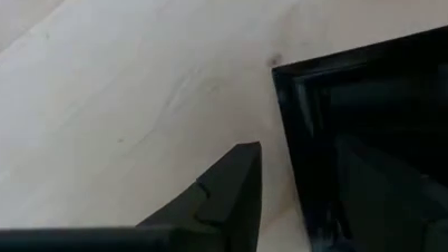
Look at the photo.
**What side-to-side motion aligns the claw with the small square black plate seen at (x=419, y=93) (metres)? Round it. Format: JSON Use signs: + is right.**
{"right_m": 0.04}

